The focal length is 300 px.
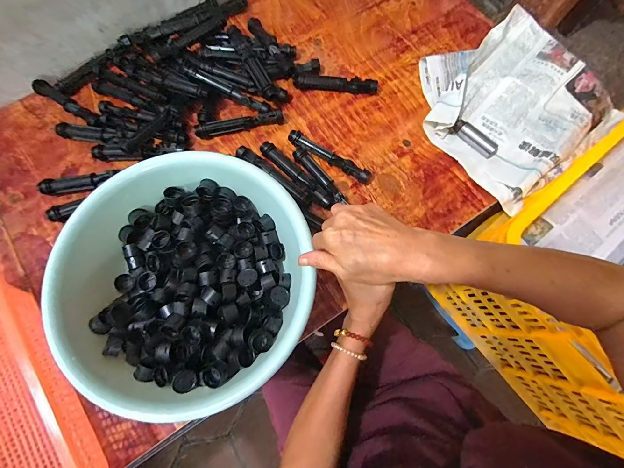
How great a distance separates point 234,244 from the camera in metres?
0.40

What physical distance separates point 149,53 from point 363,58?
0.38m

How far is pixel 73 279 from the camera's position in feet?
1.18

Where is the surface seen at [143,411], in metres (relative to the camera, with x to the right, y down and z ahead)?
(-0.175, 0.184, 0.309)

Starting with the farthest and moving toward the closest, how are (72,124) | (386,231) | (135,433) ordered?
1. (72,124)
2. (135,433)
3. (386,231)

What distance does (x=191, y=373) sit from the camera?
0.34 metres

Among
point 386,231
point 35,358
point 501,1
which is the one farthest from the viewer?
point 501,1

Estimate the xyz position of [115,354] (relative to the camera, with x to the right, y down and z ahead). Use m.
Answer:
(-0.228, 0.140, 0.347)

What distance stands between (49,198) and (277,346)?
0.43 m

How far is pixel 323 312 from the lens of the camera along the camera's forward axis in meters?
0.42

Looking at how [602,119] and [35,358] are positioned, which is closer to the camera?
[35,358]

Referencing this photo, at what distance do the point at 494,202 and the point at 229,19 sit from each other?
58.6cm

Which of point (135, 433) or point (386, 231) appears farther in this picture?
point (135, 433)

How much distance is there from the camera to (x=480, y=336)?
612 mm

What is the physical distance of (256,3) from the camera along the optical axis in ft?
1.94

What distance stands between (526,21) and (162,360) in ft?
2.52

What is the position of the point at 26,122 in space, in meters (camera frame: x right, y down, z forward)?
(-0.489, -0.192, 0.510)

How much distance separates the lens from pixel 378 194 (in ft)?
1.58

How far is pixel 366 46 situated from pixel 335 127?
7.60 inches

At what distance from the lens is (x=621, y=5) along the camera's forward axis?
4.505 feet

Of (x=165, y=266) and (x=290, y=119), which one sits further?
(x=290, y=119)

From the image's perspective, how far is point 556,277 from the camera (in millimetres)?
262

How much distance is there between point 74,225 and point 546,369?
2.363 ft
